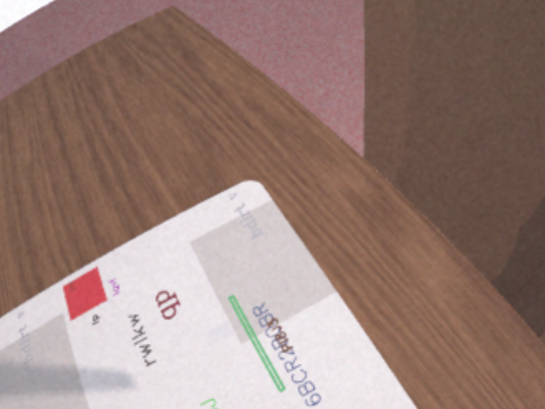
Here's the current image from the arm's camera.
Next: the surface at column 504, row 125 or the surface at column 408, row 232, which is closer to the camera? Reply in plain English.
The surface at column 408, row 232.
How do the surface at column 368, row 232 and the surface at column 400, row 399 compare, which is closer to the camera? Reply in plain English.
The surface at column 400, row 399 is closer.
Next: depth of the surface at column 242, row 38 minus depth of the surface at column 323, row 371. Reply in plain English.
About 1971 mm further away.
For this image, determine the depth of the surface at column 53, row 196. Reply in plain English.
312 mm from the camera.
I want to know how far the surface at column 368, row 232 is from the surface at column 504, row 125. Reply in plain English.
Best guess: 410 mm.
